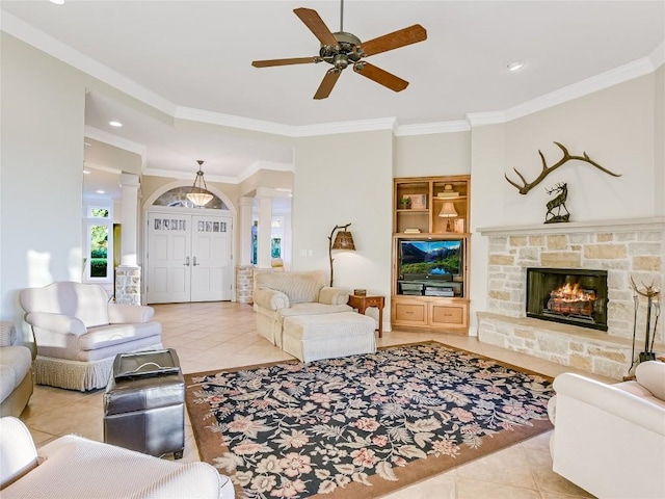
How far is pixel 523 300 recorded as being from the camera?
4609mm

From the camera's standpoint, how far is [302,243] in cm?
558

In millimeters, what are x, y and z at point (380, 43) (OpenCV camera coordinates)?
(338, -1443, 2434)

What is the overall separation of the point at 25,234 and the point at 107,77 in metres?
1.96

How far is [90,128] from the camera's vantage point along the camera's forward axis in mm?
5074

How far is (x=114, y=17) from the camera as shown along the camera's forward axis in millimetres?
3000

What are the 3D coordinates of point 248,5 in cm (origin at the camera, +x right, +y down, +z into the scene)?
(-68, -198, 283)

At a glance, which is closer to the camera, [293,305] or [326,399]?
[326,399]

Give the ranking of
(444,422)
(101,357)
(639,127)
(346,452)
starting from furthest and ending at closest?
(639,127) > (101,357) > (444,422) > (346,452)

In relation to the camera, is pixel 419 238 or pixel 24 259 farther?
pixel 419 238

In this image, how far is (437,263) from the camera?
17.5 feet

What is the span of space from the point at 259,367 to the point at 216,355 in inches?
29.0

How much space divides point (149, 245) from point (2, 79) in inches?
200

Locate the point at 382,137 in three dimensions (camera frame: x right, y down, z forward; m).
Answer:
(0.76, -1.69, 5.28)

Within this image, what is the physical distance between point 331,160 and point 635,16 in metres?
3.66

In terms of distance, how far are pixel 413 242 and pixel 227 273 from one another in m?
4.99

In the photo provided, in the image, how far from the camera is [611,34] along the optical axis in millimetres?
3145

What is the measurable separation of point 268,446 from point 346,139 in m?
4.44

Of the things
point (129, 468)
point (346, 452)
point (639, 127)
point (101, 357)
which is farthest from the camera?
point (639, 127)

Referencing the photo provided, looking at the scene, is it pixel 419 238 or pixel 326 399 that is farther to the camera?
pixel 419 238

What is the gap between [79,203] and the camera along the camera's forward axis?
3662mm

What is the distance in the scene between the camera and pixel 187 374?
334 centimetres

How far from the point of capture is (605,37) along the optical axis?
3.19m
